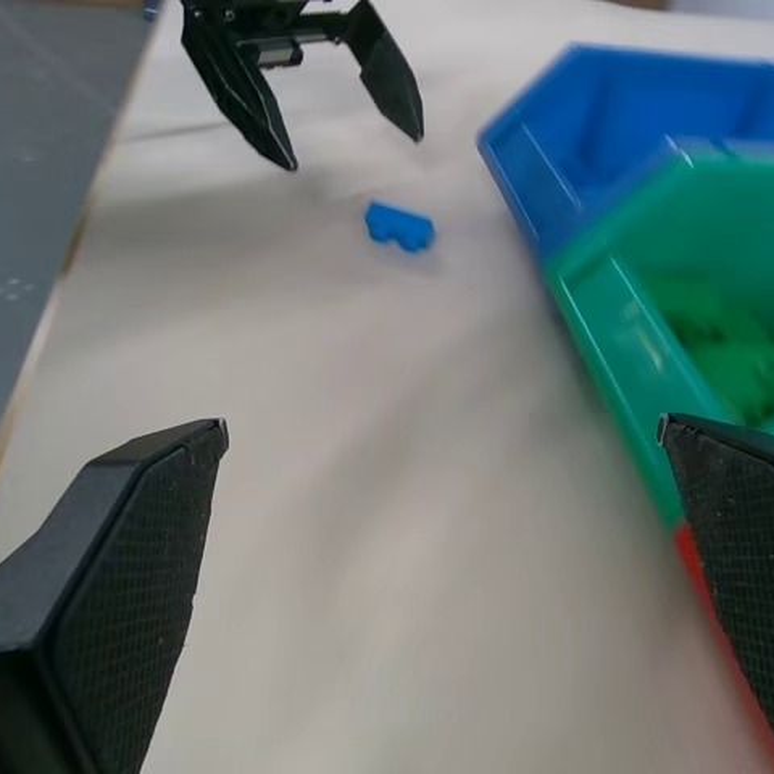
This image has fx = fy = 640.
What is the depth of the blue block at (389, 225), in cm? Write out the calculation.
Actual span ≈ 3.3 cm
Edges: (365, 217), (434, 240)
Span in the image = √((434 - 365)² + (240 - 217)²) = 73 px
Distance = focal length · actual span / span in the image = 640 · 3.3 / 73 = 28.9 cm
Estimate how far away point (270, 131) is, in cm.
28.9
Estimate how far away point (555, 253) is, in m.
0.245
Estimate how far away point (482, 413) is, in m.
0.227
